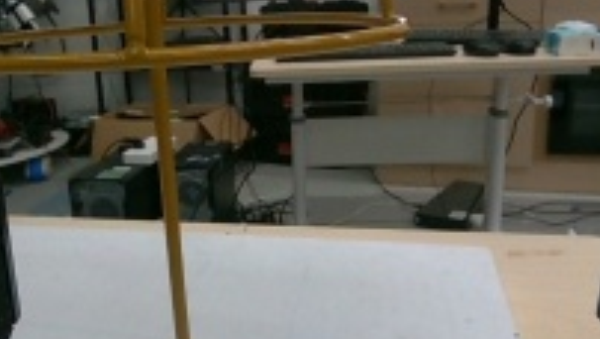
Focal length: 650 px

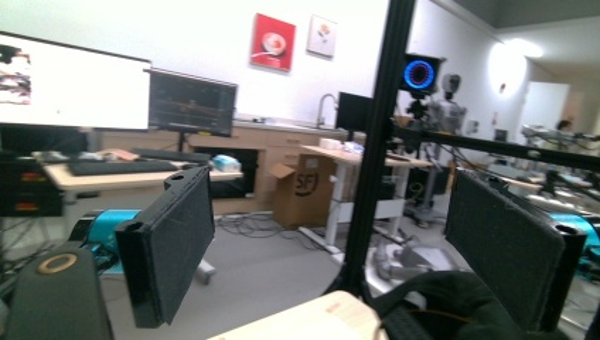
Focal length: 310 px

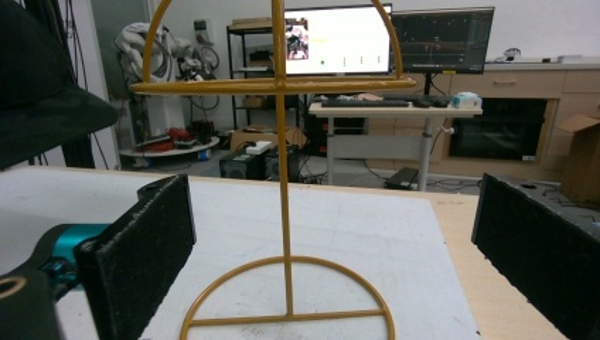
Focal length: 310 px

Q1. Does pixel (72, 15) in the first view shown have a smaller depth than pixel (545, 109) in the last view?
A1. no

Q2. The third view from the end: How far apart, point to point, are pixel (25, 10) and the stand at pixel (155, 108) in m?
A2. roughly 3.08 m

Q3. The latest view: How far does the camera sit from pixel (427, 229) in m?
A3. roughly 0.37 m

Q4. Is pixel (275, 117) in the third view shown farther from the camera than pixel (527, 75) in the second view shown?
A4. no

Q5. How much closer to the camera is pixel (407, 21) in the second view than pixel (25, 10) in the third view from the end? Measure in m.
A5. 1.71 m

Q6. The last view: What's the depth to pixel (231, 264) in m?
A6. roughly 0.31 m

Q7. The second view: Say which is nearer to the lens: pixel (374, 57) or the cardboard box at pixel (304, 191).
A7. the cardboard box at pixel (304, 191)

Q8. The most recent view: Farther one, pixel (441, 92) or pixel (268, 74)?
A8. pixel (268, 74)

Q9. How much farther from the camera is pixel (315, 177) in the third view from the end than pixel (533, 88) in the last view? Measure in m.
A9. 0.76 m

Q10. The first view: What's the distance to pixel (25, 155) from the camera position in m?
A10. roughly 2.83 m

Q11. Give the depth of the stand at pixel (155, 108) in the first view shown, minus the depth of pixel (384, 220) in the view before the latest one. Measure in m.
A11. -2.78 m

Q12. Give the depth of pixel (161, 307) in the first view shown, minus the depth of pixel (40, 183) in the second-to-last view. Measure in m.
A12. -1.76 m

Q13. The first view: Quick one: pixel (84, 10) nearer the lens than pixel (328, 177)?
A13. no

